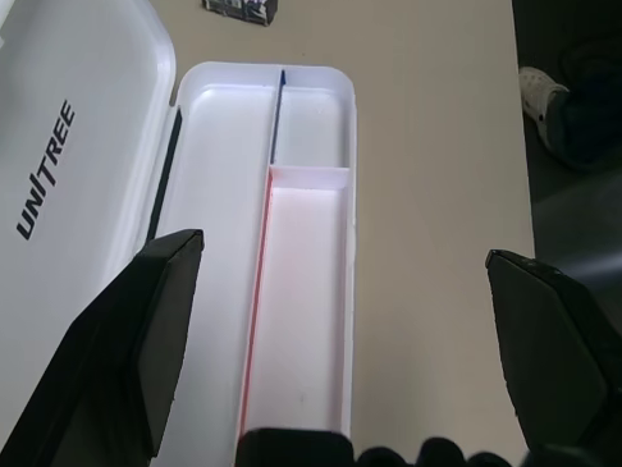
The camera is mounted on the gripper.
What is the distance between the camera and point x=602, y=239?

Depth: 37.9cm.

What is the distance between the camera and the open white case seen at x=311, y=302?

Depth: 20.5cm.

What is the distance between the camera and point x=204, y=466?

Depth: 17.6cm.

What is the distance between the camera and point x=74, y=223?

Depth: 18.2cm.

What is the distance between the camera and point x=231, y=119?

Depth: 24.9cm.

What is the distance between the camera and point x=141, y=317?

Depth: 8.8cm.

